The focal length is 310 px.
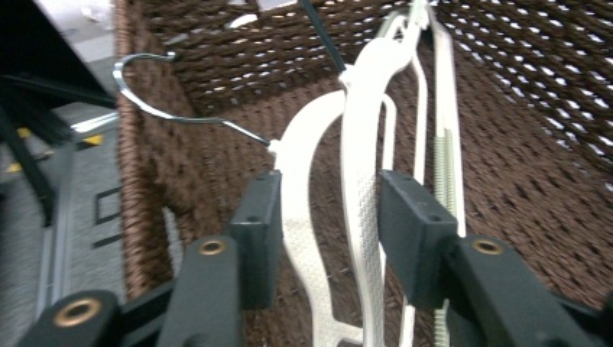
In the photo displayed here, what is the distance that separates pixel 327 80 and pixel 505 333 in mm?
262

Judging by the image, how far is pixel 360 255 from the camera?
3.80 inches

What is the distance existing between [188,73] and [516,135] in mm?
259

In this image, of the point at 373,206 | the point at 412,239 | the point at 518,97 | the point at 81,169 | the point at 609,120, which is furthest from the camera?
the point at 81,169

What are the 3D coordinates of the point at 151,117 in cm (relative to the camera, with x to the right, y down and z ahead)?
(-7.5, -2.7, 15.0)

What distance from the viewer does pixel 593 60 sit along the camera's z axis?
199 millimetres

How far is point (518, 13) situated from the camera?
0.23m

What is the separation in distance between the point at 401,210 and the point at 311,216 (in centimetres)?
14.0

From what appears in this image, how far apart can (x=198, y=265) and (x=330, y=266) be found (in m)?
0.15

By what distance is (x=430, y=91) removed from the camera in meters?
0.27

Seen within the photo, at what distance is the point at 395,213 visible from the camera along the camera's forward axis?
8.9cm

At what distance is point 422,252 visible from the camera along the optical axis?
7.5 cm

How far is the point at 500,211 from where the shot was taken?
209 millimetres

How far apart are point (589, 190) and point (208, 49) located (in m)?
0.29

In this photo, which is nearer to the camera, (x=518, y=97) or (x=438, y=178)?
(x=438, y=178)

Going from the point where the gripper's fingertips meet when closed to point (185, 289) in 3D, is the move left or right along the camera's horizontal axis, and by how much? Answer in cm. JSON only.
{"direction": "left", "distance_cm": 3.2}

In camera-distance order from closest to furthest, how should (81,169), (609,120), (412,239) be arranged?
1. (412,239)
2. (609,120)
3. (81,169)

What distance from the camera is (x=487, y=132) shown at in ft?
0.79

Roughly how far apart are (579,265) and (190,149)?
0.26 m

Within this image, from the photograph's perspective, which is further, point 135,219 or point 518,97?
point 518,97

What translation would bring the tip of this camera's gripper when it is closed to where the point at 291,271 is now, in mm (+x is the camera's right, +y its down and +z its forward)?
(-19, 55, 88)

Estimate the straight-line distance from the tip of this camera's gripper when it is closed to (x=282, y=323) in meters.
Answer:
0.11

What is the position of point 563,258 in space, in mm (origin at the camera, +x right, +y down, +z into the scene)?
(157, 52, 190)

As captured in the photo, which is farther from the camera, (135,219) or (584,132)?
(584,132)

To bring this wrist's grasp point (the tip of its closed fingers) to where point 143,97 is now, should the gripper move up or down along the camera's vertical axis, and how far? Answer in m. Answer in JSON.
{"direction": "up", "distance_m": 0.045}

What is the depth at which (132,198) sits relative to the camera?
11.1 centimetres

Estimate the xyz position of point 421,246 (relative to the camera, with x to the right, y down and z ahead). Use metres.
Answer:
(0.028, 0.017, 0.075)
